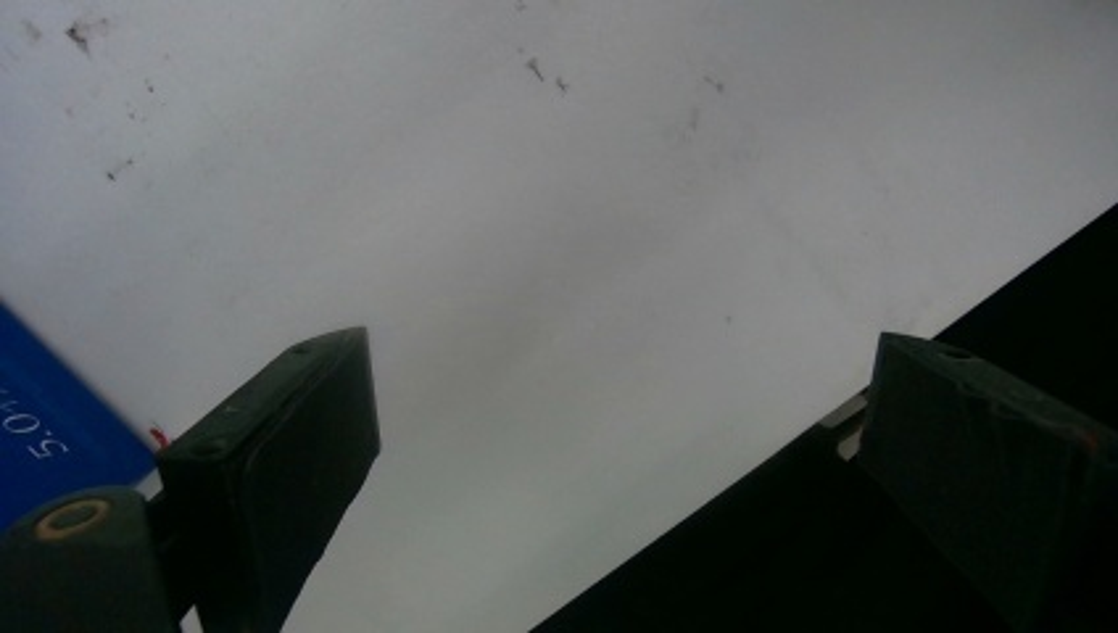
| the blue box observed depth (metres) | 0.18 |
